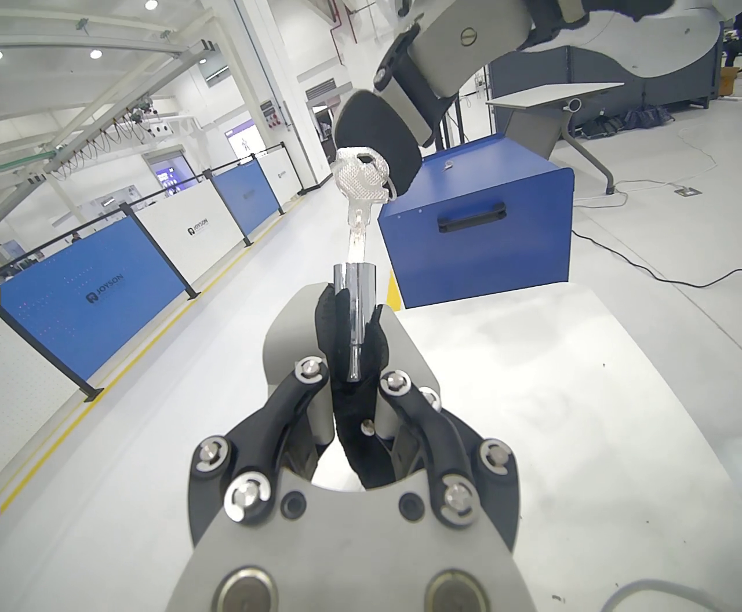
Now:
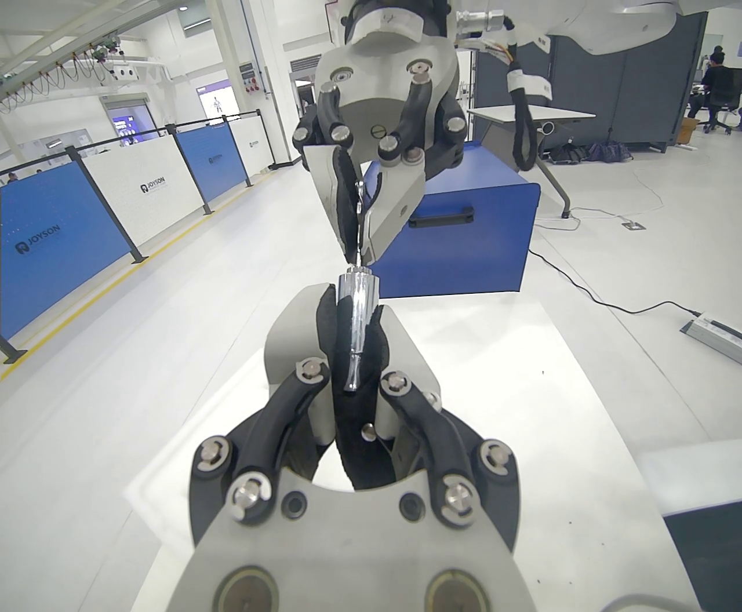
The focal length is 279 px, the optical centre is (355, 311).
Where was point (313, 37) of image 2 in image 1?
[323, 63]
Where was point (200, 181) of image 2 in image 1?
[238, 216]
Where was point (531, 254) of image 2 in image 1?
[577, 238]
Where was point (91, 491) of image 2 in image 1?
[169, 513]
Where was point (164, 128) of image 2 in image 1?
[202, 174]
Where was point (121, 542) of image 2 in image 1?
hidden
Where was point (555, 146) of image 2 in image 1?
[586, 121]
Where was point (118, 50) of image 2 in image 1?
[152, 109]
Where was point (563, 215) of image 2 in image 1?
[608, 192]
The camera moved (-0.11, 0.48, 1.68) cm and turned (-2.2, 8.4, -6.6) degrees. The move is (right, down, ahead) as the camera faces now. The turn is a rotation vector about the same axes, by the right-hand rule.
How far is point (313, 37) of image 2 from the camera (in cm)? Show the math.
Match in image 1: (323, 63)
Lens distortion: too large to triangulate
Estimated depth ≈ 514.5 cm
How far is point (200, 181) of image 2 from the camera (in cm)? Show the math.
Match in image 1: (238, 216)
Lens distortion: small
Without the rotation = (238, 216) rotated by (2.2, -8.4, 6.6) degrees = (198, 180)
Disparity in x = 198 - 200 = -2 px, too small to triangulate
Estimated depth ≈ 384.2 cm
